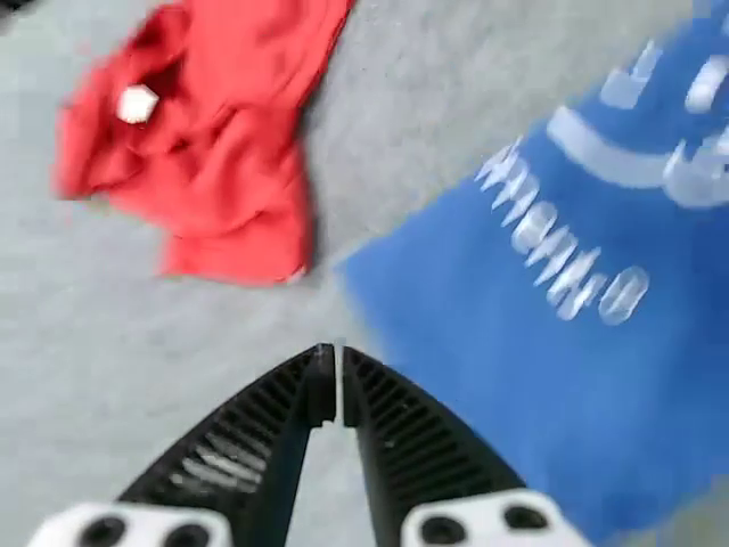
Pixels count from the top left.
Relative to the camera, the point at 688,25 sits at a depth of 20.6 cm.
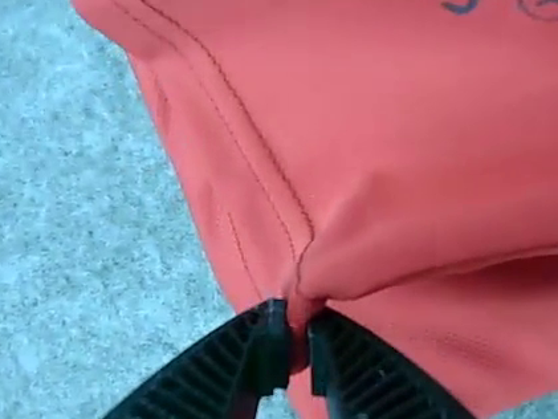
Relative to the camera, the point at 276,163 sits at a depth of 15.2 cm.
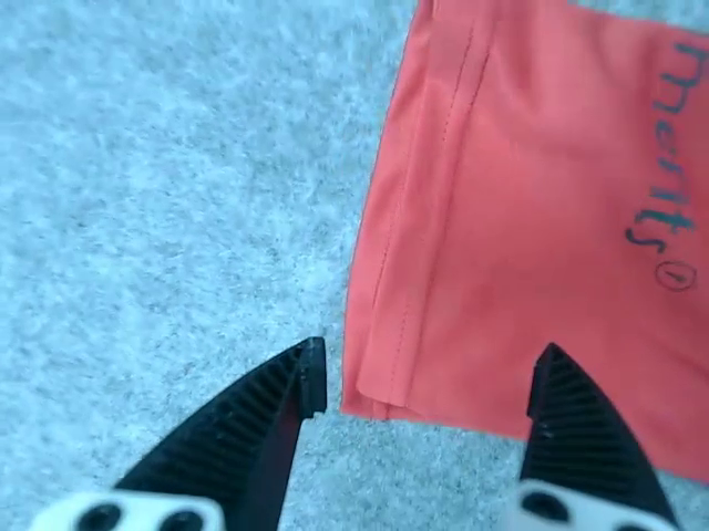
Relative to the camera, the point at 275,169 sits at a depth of 17.2 cm.
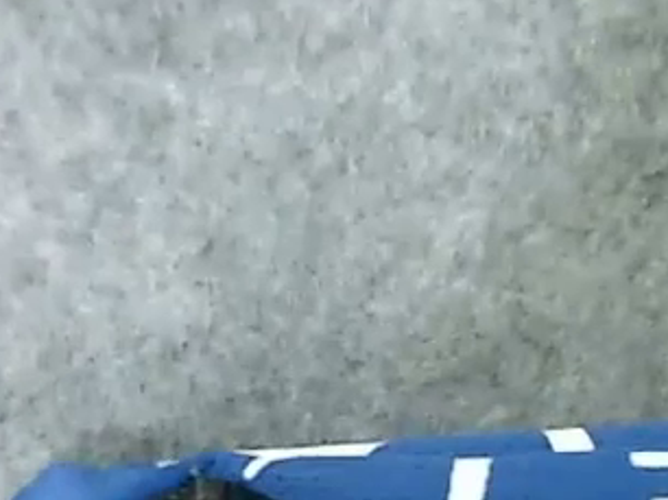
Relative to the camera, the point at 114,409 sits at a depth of 11.8 cm.
